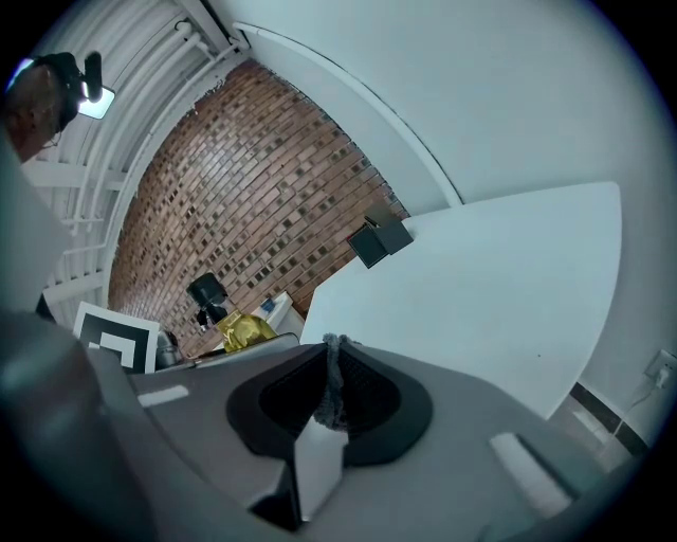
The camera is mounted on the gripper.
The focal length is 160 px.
[request] Quick one: the thin grey-white cloth at [333, 381] or the bottle at [238, 330], which is farther out from the camera? Format: JSON
[reply] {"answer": "bottle"}
[request] Give the 3D distance separating the bottle at [238, 330] and the thin grey-white cloth at [333, 381]. I need it in cm. Format: JSON
[reply] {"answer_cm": 10.2}
[request] What's the camera depth reading for the point at [331, 145] (cm)? Format: JSON
[reply] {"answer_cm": 72.8}
[request] farther from camera: the point at [241, 338] than the point at [292, 368]? Format: JSON
[reply] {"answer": true}
